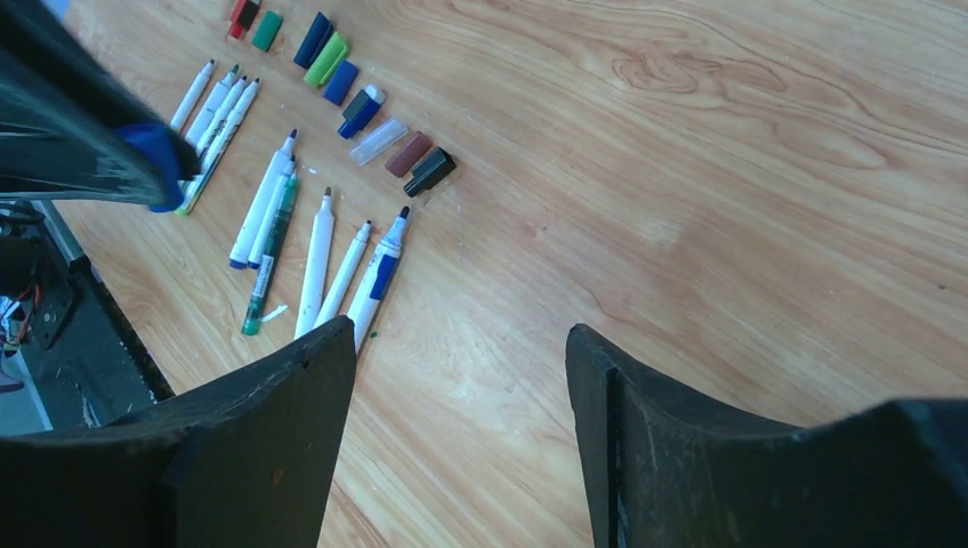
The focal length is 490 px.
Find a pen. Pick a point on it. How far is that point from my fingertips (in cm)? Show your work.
Where the fingertips would meet: pixel (459, 330), depth ~ 14.9 cm
Pen: pixel (280, 223), depth ~ 34.9 cm
Forward = object depth - fingertip depth = 34.9 - 14.9 = 20.0 cm
Right of the fingertips ~ -13.6 cm
Down from the fingertips ~ -5.2 cm
Distance = sqrt(forward**2 + right**2 + down**2) = sqrt(20.0**2 + (-13.6)**2 + (-5.2)**2) = 24.7 cm
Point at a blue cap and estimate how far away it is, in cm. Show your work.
Position in the image: (340, 82)
Opposite edges: (331, 101), (350, 63)
Apparent span = sqrt((350 - 331)**2 + (101 - 63)**2) = 42 px
Actual span ~ 2.9 cm
Distance = focal length * actual span / apparent span = 490 * 2.9 / 42 = 33.8 cm
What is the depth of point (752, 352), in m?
0.21
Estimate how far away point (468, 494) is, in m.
0.26
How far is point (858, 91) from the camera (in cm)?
20.5
